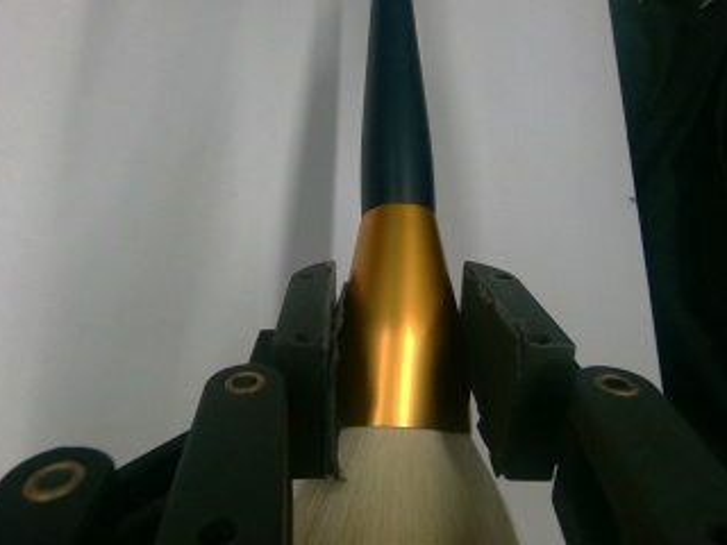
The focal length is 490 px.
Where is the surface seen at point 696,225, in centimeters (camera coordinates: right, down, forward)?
(18.2, -2.5, 27.0)

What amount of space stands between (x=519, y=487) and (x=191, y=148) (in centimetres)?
16.9

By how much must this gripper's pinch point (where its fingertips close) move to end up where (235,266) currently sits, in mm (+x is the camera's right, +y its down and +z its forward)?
(-54, -10, 64)

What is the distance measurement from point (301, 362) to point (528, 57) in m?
0.184

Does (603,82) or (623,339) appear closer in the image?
(623,339)

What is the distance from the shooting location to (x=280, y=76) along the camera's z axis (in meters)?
0.193

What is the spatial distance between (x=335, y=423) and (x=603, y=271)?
0.489 feet

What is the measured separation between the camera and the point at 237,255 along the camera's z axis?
17.8 centimetres

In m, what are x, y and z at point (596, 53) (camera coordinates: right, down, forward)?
(0.096, -0.090, 0.203)

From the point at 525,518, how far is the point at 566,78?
16.8cm

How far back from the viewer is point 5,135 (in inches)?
7.20

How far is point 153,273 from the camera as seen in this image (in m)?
0.175

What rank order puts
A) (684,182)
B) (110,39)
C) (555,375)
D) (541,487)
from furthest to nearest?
1. (684,182)
2. (110,39)
3. (541,487)
4. (555,375)

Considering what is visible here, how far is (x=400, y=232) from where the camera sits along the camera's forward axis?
0.087 meters

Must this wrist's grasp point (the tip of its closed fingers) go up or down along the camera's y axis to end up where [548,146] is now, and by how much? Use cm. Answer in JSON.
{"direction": "up", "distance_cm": 5.7}

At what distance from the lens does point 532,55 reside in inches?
7.92

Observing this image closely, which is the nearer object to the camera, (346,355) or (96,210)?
(346,355)

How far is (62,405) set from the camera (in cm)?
16.5

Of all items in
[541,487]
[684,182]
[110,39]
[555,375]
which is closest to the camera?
[555,375]

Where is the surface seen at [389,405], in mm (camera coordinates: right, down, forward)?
(4, 19, 71)

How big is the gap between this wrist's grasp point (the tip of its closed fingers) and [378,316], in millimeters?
36

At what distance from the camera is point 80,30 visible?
193mm

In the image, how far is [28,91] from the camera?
18.7 centimetres

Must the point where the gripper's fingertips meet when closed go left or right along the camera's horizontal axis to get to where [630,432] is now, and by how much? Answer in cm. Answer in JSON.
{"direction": "right", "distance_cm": 2.1}

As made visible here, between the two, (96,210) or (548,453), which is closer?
(548,453)

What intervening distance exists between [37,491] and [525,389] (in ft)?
0.190

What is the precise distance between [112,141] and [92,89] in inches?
0.94
